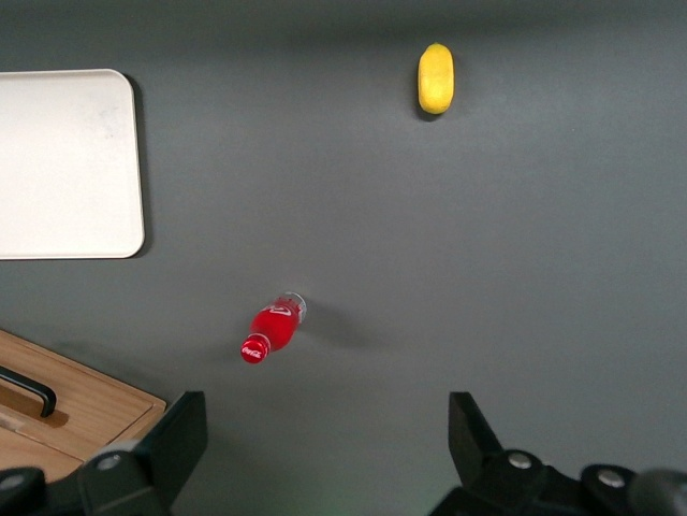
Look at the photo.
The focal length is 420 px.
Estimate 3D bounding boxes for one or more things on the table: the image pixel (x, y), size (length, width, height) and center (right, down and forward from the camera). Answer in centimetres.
- red bottle: [275, 325], [5.2, 4.4, 17.0], [-8.2, 8.1, 53.8] cm

